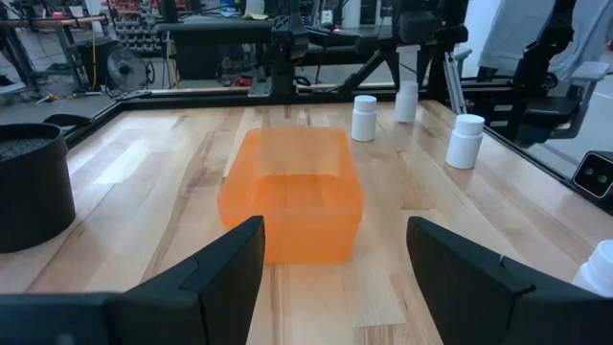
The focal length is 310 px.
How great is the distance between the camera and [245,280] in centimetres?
8.2

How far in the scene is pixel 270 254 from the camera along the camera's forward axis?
0.288 m

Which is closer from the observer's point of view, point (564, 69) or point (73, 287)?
point (73, 287)

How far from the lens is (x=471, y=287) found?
2.77 inches

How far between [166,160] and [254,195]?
0.190m

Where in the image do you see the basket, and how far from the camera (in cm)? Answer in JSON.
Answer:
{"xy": [291, 200], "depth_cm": 38.6}

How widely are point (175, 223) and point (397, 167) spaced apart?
312mm

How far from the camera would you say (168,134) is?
1.902 ft

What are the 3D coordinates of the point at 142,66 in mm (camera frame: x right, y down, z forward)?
(-1819, -1191, 3351)

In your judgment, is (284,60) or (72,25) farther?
(72,25)

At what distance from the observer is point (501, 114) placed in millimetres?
771

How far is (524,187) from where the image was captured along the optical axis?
416 millimetres

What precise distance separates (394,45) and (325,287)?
0.489m

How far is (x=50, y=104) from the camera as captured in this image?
3.097 meters

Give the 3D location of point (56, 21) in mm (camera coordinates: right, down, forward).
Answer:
(-2438, -1493, 2967)

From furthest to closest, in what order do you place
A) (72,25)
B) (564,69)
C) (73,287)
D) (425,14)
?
(72,25), (564,69), (425,14), (73,287)

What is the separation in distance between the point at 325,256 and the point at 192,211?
17.9 cm

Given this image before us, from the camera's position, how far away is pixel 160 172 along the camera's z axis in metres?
0.455
